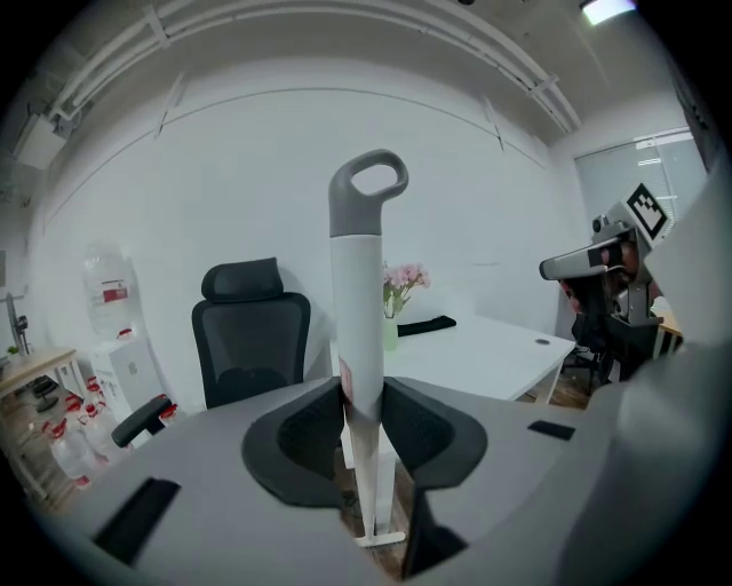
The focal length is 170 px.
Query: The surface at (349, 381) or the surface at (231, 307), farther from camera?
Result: the surface at (231, 307)
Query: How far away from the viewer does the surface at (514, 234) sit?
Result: 102.4 cm
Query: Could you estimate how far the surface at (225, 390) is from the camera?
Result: 52.9 cm
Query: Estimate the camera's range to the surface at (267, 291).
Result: 60.7 cm
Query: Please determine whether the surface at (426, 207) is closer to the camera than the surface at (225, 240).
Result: no
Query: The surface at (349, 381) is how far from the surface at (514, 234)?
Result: 155.5 cm
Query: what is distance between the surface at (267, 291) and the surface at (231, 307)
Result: 17.2 cm
